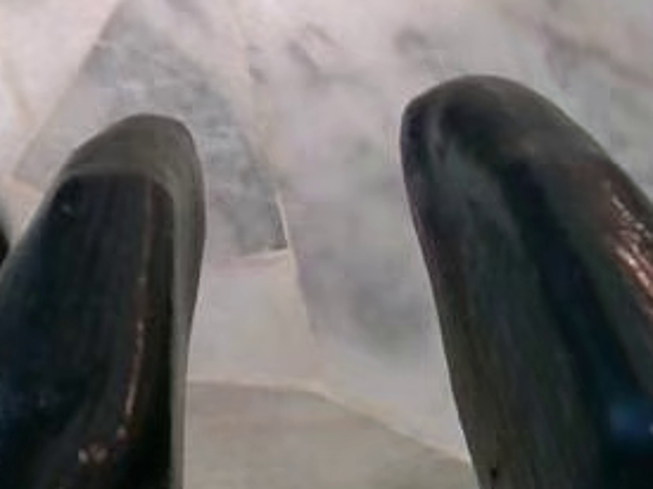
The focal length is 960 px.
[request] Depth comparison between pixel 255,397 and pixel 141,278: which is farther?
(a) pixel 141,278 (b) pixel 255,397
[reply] (b) pixel 255,397
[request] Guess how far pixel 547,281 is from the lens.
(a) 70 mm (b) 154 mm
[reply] (a) 70 mm
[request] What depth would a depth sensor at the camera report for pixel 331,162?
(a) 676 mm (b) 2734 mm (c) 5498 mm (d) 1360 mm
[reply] (a) 676 mm
